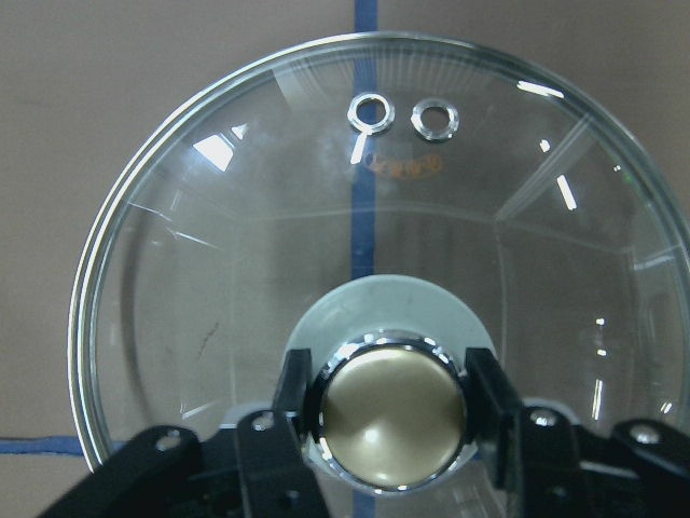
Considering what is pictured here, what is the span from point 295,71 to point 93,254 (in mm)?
106

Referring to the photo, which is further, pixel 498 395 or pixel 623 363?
pixel 623 363

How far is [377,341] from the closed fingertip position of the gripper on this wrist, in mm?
33

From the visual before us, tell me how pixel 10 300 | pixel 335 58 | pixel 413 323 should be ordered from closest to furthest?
pixel 413 323 → pixel 335 58 → pixel 10 300

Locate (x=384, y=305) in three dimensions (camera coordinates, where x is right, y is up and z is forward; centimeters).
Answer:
(0.9, -1.5, 15.0)

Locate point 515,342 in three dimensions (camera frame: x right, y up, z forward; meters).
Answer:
(0.072, -0.038, 0.224)

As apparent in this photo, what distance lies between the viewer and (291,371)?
0.450 feet

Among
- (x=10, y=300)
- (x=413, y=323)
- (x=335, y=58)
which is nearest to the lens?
(x=413, y=323)

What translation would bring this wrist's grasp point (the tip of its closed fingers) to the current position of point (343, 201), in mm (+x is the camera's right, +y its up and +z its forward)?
(-16, 63, 62)

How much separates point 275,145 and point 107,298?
0.10 m

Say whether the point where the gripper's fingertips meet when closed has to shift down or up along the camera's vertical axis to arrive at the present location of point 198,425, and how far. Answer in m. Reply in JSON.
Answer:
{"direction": "down", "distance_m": 0.038}

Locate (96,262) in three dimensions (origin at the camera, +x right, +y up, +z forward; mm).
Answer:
(-98, -2, 191)

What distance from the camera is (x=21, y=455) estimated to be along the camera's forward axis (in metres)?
0.23

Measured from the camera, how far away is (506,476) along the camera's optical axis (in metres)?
0.12

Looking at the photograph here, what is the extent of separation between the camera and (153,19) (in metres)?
0.22

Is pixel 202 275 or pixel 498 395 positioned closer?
pixel 498 395

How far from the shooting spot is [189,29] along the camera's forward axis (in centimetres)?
21.7

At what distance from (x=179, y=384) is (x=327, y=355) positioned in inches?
4.44

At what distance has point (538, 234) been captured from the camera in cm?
21.2

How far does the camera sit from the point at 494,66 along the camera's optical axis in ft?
0.64

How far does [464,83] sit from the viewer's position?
19.9cm

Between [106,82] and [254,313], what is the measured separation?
11.9 cm

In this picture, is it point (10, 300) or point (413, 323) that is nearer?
point (413, 323)

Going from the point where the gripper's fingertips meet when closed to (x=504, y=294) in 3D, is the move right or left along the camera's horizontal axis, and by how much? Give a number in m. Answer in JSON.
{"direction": "right", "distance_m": 0.054}

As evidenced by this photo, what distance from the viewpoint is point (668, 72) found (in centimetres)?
22.1

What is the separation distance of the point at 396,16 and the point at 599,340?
165 mm

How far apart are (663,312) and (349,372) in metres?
0.15
